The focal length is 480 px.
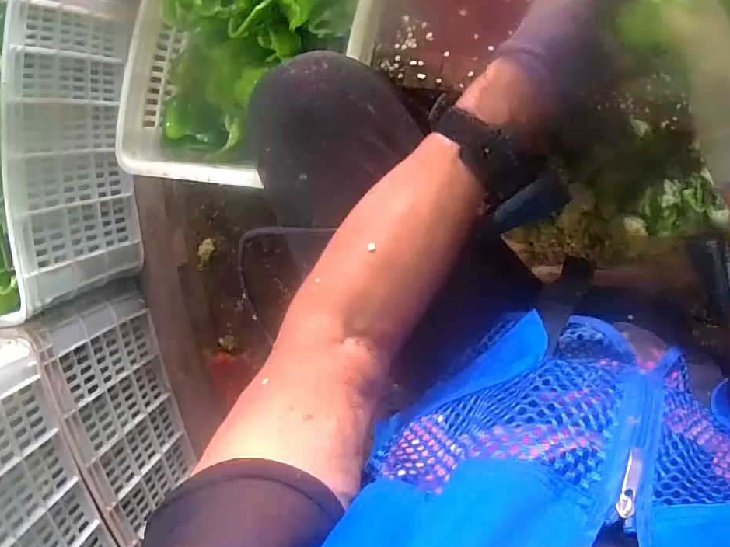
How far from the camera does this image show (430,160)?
11.49 inches

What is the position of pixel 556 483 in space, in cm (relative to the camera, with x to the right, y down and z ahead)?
(7.6, 8.8, 17.3)

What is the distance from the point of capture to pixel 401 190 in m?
0.296

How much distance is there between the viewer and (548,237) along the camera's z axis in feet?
2.024

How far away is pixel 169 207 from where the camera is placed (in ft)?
2.625

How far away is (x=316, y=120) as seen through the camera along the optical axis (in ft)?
1.033

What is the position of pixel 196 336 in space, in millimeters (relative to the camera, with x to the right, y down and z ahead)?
(-324, 111, 859)

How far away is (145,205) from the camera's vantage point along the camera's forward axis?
753 millimetres

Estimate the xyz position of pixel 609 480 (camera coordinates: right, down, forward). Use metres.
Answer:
(0.104, 0.093, 0.177)

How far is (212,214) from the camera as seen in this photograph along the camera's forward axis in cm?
86.5

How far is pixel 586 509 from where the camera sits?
0.553ft

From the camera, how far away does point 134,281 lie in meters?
0.756
